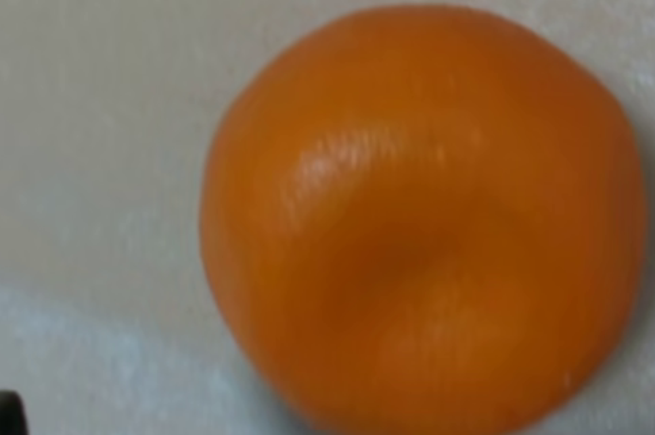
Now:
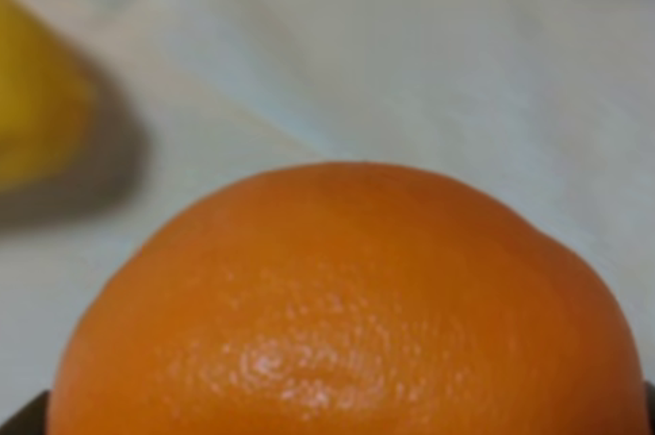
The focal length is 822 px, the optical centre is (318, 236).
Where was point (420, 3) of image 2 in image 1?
out of view
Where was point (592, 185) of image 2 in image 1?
out of view
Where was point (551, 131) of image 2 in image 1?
out of view
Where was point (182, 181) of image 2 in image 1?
out of view
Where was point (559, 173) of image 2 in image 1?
out of view
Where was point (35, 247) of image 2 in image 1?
out of view
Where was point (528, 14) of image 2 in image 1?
out of view
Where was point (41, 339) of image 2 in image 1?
out of view
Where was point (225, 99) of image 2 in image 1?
out of view
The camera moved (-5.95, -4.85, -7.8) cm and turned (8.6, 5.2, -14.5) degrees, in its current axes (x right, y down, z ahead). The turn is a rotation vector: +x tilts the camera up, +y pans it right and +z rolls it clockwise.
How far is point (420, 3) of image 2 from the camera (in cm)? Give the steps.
Match in image 1: out of view, so can't triangulate
Depth ~ 24.2 cm
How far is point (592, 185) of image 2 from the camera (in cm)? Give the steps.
Match in image 1: out of view, so can't triangulate
Depth ~ 25.0 cm
